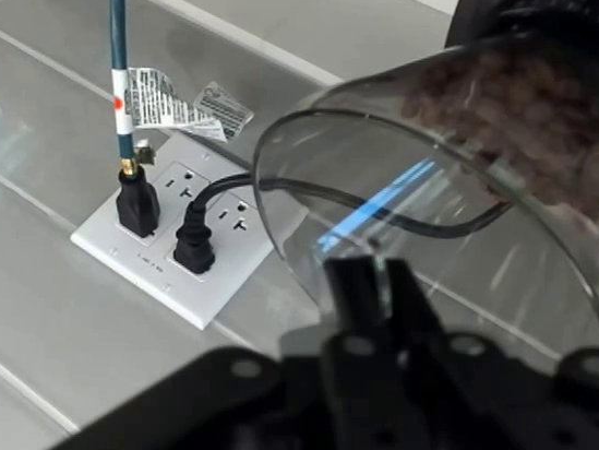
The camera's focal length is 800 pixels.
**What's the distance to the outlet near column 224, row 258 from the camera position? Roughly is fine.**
approximately 0.51 meters

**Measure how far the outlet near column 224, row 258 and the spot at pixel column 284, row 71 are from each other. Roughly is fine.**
approximately 0.17 meters

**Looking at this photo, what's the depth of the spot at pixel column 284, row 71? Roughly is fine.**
approximately 0.61 meters

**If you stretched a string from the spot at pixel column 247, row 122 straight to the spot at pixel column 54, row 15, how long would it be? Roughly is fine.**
approximately 0.21 meters

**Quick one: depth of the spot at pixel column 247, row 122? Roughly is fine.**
approximately 0.58 meters

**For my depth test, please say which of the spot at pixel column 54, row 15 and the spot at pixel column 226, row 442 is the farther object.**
the spot at pixel column 54, row 15

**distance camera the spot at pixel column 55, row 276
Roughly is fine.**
approximately 0.51 meters

